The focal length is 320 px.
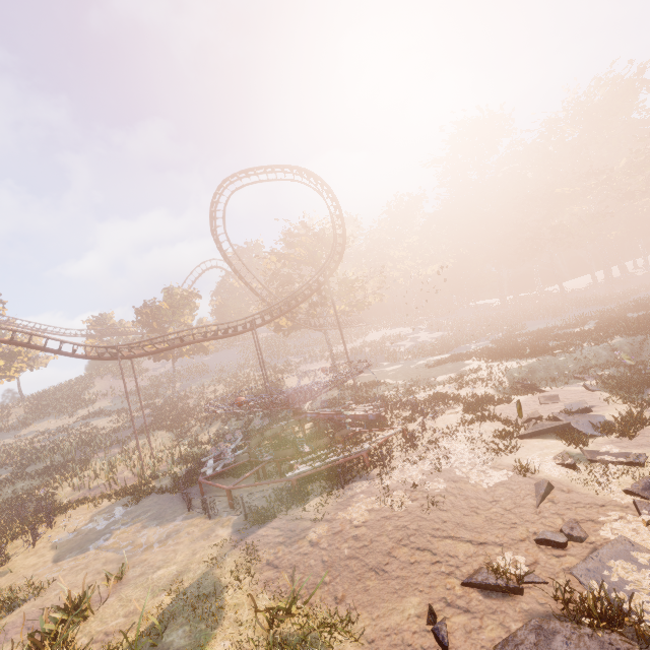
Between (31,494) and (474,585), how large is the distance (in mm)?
30567

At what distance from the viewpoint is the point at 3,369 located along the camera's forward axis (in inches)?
1658

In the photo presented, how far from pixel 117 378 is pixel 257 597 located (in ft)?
215

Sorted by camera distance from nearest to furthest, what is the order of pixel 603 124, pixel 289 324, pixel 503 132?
pixel 289 324 → pixel 603 124 → pixel 503 132

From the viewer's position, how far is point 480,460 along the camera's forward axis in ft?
40.1

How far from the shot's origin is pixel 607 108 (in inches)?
2140

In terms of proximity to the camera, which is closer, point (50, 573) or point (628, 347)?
point (50, 573)

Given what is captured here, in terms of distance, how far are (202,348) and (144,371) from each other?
25.9 meters

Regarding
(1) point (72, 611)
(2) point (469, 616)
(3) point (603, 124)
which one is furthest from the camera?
(3) point (603, 124)

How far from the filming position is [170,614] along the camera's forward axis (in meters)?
7.73

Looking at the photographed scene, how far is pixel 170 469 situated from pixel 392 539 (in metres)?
19.1

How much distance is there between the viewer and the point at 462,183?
72.3 m

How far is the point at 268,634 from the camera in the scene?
23.6ft

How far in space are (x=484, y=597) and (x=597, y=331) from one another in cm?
2870

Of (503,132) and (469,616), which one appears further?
(503,132)

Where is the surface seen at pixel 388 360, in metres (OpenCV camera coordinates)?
(8.81, 4.86, 45.09)

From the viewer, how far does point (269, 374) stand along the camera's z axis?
4712cm

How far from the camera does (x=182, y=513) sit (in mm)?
14820

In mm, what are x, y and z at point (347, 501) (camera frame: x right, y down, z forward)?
(806, 6214, 11461)

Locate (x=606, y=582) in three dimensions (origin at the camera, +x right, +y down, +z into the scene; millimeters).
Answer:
(5403, 4936, 6230)

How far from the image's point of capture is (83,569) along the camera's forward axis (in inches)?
466

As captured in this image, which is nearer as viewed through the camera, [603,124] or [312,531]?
[312,531]

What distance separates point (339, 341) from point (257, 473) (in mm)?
47082
